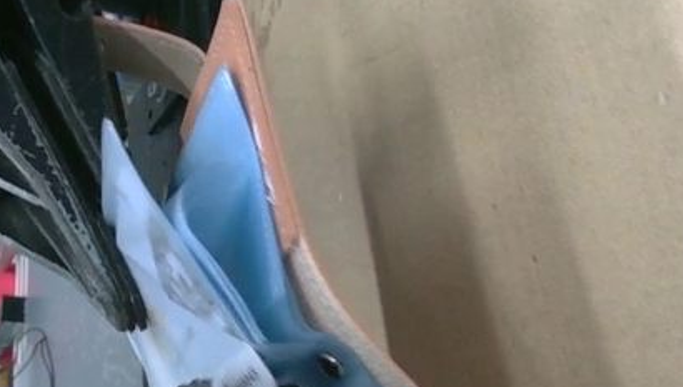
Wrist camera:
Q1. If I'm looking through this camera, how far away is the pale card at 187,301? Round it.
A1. roughly 15 centimeters

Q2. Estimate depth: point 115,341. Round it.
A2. roughly 46 centimeters

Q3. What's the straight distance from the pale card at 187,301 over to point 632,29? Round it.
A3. roughly 12 centimeters

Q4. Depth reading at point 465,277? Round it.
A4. roughly 21 centimeters

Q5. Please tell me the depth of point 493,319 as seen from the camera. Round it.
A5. roughly 20 centimeters

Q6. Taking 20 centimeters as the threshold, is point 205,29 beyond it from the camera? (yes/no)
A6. yes

